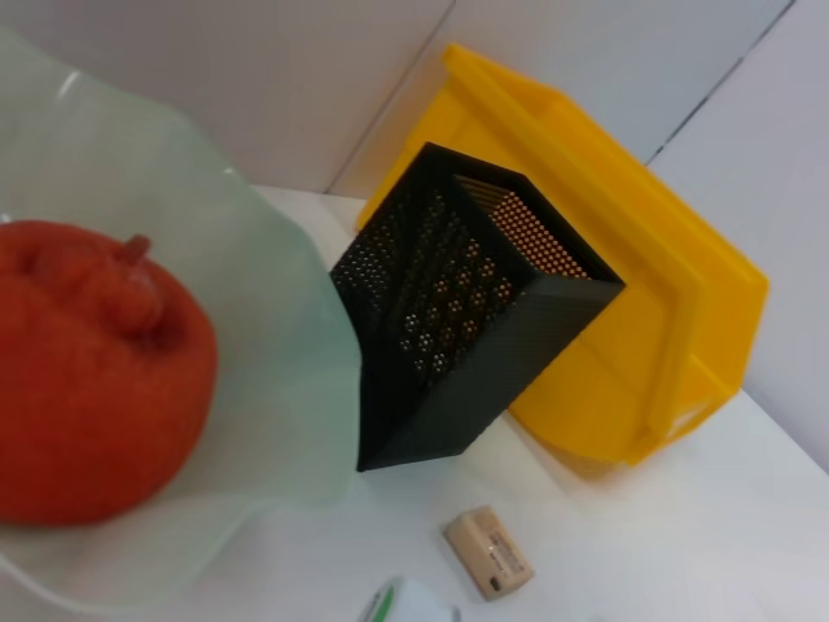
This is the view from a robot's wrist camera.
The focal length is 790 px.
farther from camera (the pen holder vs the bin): the bin
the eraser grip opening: 0.9 inches
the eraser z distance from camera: 11.7 inches
